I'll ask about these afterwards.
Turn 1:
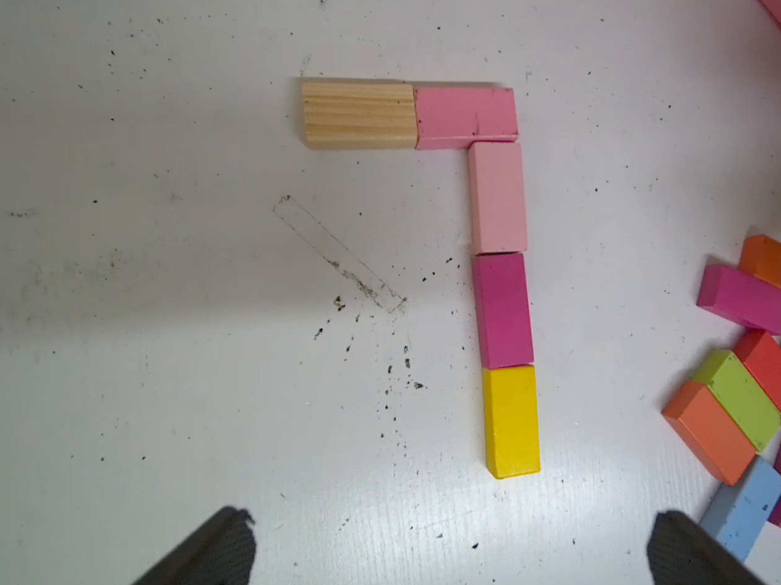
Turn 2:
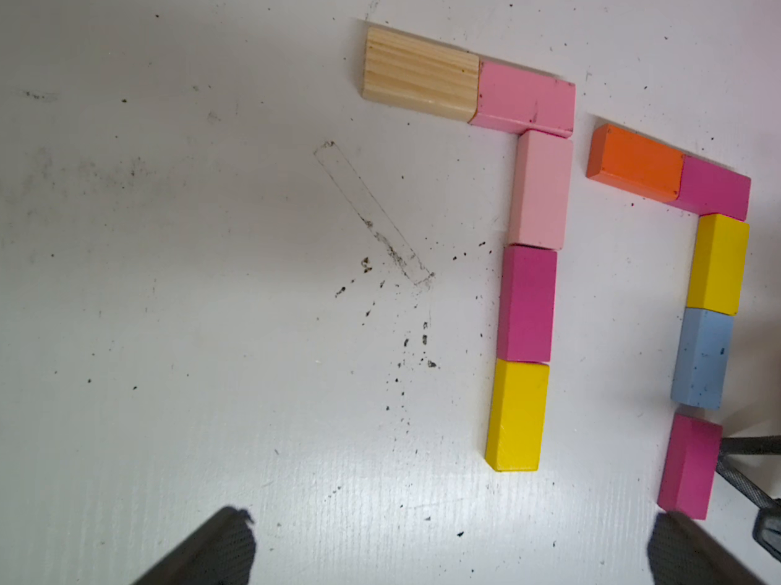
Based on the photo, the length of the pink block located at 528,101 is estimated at 5.8 centimeters.
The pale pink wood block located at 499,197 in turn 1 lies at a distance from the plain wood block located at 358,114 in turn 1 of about 8.8 centimeters.
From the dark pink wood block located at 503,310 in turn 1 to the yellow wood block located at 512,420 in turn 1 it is 5.9 centimeters.
